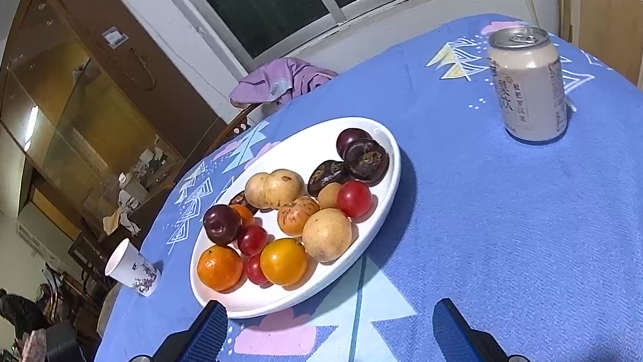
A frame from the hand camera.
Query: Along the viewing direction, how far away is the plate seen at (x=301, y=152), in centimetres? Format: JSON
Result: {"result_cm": 37.1}
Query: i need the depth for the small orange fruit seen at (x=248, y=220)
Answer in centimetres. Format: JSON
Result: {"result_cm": 31.5}
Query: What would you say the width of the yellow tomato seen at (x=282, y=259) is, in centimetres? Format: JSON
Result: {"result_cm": 3.9}
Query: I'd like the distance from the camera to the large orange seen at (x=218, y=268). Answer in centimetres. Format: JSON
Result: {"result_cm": 26.4}
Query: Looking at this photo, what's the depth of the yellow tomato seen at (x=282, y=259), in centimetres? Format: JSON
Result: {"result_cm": 22.7}
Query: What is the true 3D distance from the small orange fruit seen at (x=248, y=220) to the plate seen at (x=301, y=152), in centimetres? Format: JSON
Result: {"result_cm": 11.6}
